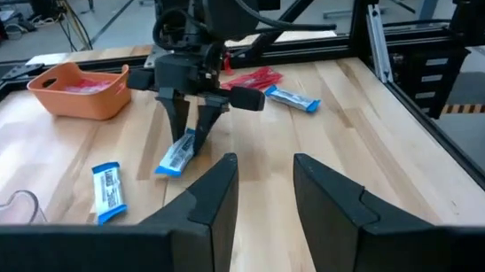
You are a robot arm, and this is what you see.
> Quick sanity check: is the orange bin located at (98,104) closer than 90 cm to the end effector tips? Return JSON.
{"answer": true}
